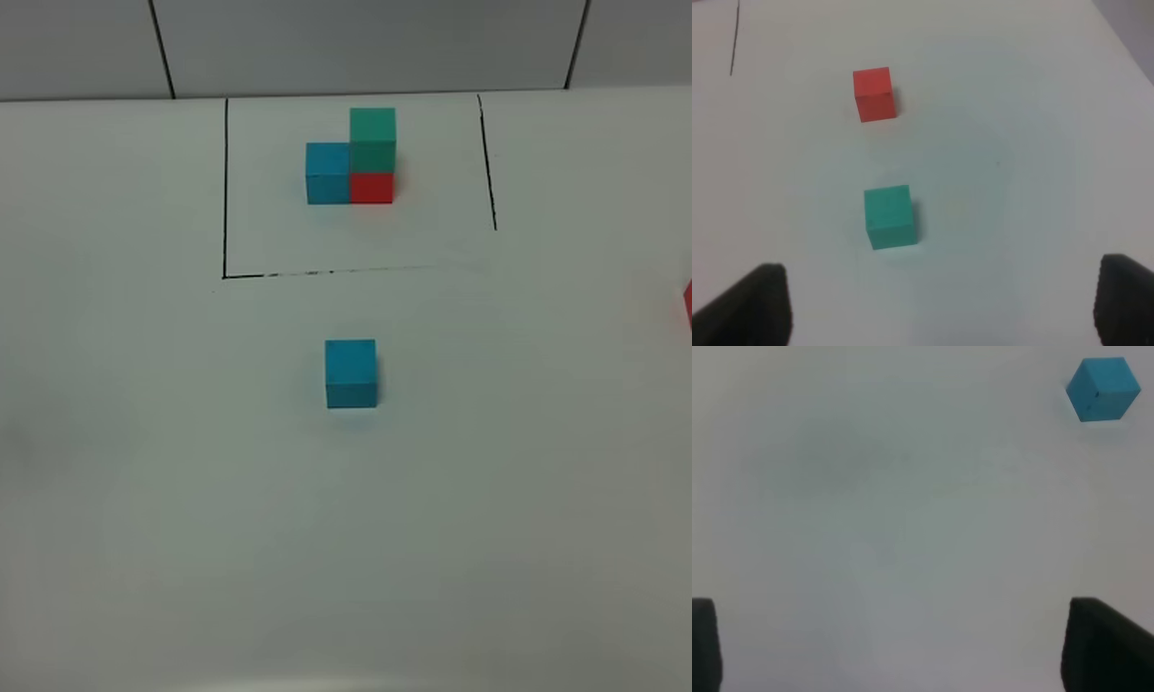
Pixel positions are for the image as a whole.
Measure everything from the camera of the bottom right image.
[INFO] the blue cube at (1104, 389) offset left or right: Right 6.6 inches
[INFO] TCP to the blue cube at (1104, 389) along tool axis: 11.6 inches
